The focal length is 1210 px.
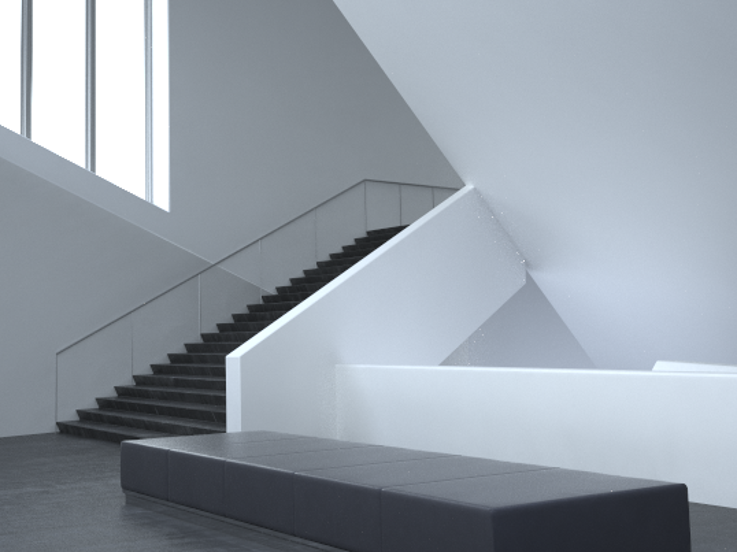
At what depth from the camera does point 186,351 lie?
22.1 meters

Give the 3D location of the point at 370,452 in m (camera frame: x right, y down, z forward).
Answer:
(0.02, 1.40, 9.80)

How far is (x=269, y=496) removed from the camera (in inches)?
352

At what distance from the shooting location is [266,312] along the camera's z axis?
21682mm

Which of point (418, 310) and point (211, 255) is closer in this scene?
point (418, 310)

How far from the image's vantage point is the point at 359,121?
25.8 metres

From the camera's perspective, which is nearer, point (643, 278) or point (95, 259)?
point (643, 278)

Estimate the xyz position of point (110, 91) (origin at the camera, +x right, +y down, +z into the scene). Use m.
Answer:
(-4.67, -3.35, 21.87)

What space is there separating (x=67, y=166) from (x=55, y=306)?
2.35 m

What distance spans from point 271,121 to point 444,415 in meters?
11.5

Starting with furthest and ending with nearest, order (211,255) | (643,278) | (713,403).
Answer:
(211,255), (643,278), (713,403)

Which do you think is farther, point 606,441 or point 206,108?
point 206,108

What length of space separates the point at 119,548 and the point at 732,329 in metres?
10.4

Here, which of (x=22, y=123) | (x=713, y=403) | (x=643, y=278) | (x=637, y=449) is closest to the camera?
(x=713, y=403)

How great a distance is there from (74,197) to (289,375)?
7.23 meters

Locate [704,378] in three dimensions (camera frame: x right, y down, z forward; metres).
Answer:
(2.85, 0.87, 10.35)

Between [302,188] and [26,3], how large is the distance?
6614mm

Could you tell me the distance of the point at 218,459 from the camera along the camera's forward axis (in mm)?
9716

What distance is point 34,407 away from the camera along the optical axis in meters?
19.9

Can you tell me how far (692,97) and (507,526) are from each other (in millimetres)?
6872

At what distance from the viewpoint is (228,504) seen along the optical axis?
376 inches

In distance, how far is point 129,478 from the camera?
11.4m

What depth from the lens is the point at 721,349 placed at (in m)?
17.8
